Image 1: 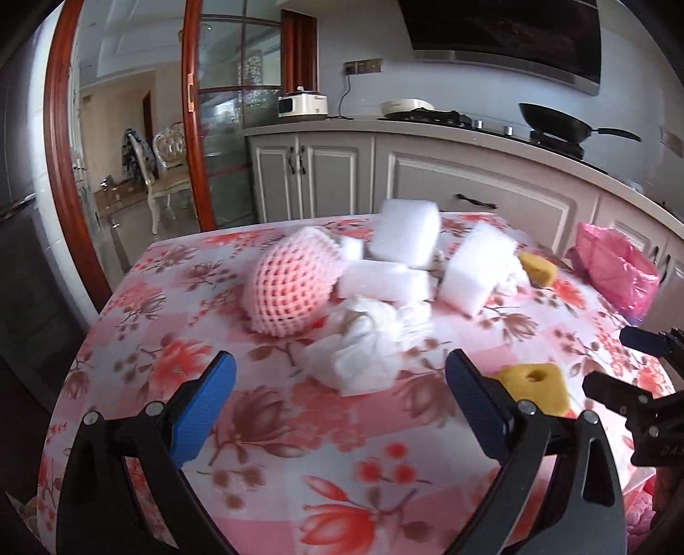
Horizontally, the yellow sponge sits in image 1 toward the right.
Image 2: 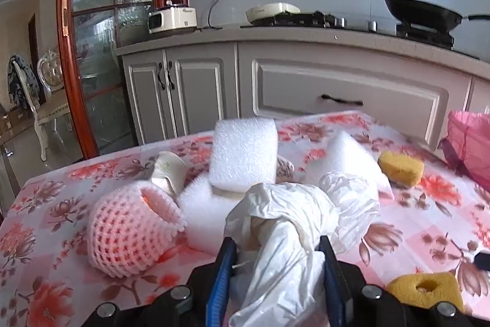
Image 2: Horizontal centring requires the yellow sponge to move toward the left.
